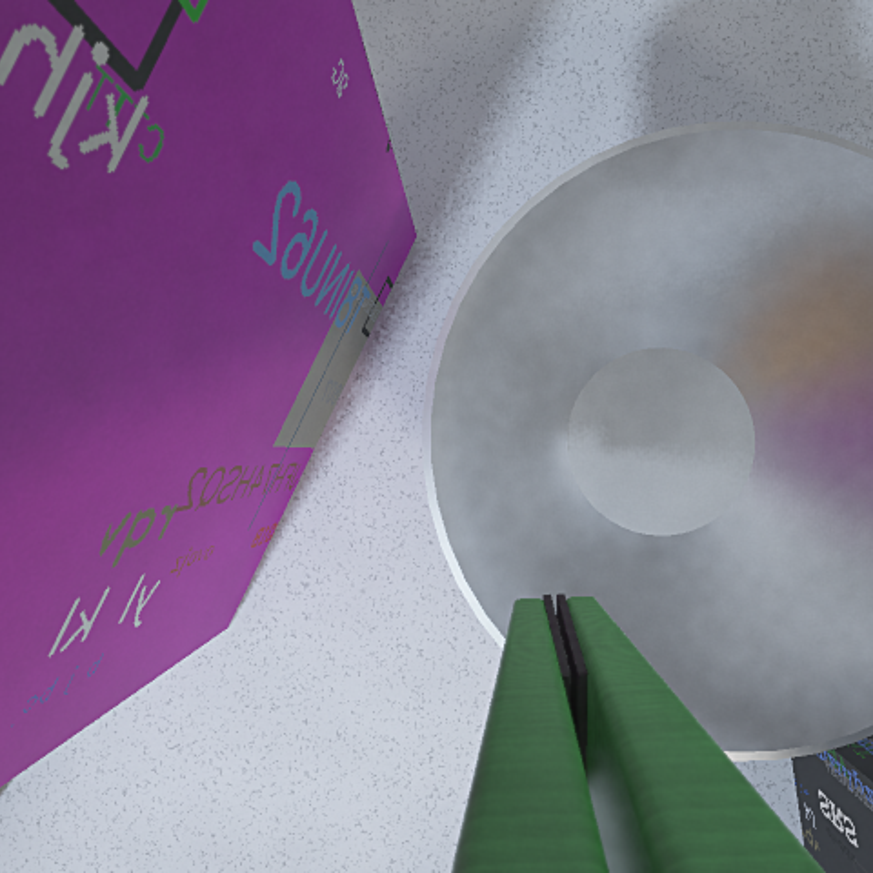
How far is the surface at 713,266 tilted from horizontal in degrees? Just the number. 50
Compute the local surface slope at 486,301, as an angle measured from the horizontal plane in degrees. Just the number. 66
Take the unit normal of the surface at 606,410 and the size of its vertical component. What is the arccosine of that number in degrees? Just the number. 0
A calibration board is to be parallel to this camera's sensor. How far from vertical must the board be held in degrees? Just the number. 86
